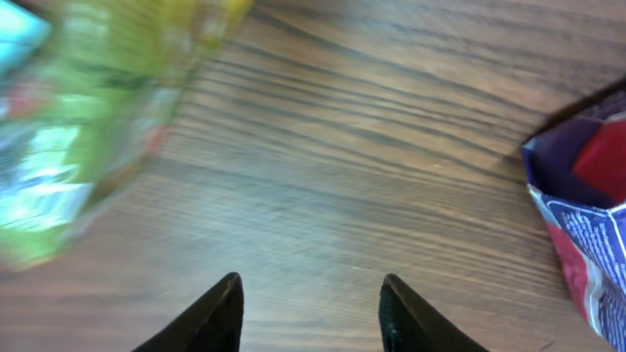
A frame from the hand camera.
Input: Calculate the distance from the purple packet at 585,199 to the surface at 84,213.
Output: About 17.2 centimeters, straight-line.
Input: Report the depth difference of the surface at 447,314 with respect to the purple packet at 585,199.
Output: Just about 8.3 centimeters.
Input: How much more remote from the camera is the surface at 323,110 than the surface at 40,215?
Output: About 4.7 centimeters.
Input: Distance of the surface at 84,213 from the lens?
Output: 10.4 centimeters.
Input: Please report the distance between the lens and the surface at 125,202.
Output: Approximately 15.9 centimeters.
Input: i need the depth for the surface at 245,121
Output: It's 14.0 centimeters away.
Input: Give the depth of the surface at 266,247 relative to the camera.
Output: The surface at 266,247 sits about 17.1 centimeters away.
Input: I'm wondering how far the surface at 323,110 is from the surface at 40,215.
Output: 10.4 centimeters
